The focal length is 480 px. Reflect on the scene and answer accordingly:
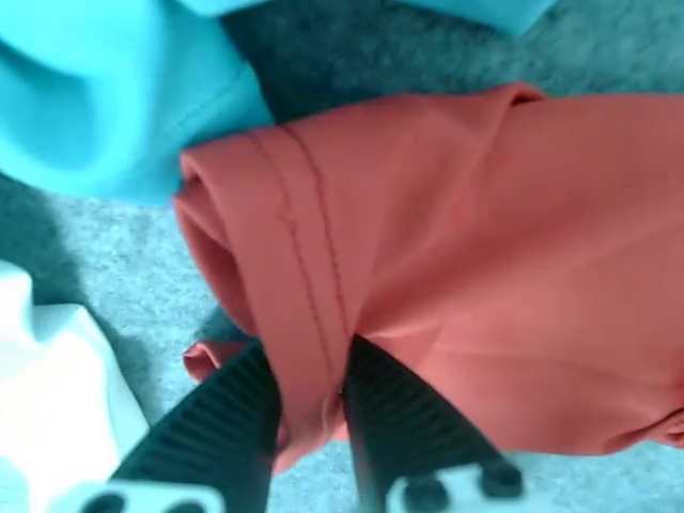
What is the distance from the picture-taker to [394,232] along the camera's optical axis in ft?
0.410

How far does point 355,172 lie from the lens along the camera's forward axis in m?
0.101

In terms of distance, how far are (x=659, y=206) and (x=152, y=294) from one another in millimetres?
149

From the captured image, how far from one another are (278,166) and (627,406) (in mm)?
164

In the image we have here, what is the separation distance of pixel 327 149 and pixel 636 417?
0.165m

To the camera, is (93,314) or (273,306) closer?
(273,306)

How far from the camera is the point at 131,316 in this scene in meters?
0.165

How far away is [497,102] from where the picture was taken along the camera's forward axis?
11.4 cm

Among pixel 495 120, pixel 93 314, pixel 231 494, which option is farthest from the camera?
pixel 93 314

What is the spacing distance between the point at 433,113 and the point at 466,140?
0.036 ft

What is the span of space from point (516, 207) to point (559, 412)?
0.100 meters

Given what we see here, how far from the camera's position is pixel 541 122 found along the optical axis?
119mm

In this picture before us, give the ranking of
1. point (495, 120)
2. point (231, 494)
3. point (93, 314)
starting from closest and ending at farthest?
point (231, 494), point (495, 120), point (93, 314)

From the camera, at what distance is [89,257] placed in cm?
14.6

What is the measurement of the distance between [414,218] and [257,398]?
0.058m

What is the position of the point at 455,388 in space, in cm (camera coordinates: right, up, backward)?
(4.6, -5.0, -17.9)

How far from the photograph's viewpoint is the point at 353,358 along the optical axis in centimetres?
11.7

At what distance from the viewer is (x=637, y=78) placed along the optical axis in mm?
126

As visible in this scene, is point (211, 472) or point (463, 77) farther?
point (463, 77)

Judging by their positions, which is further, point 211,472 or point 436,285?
point 436,285

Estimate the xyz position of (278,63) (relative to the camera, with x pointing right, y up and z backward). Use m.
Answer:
(-0.014, 0.049, -0.127)

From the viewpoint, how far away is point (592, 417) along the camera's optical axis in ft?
0.613

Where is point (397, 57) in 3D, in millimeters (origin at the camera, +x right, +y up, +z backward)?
(17, 50, -126)
